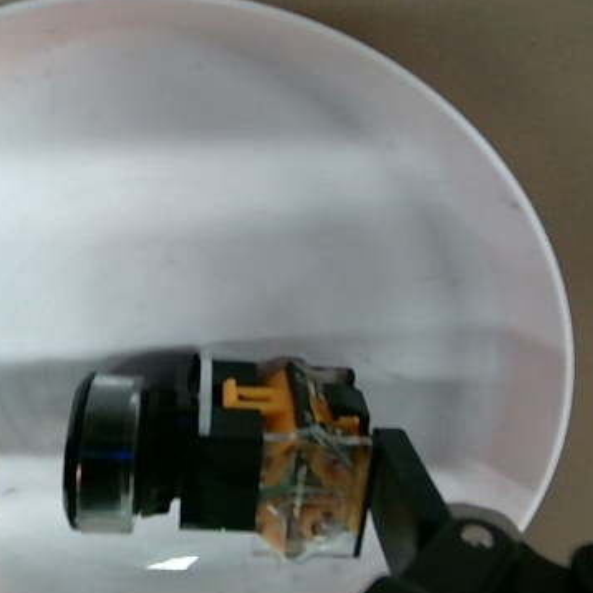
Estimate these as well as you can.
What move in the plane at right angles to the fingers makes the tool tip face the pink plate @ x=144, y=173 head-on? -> left: 0.3 in and up: 2.7 in
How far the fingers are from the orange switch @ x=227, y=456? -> about 1.2 in
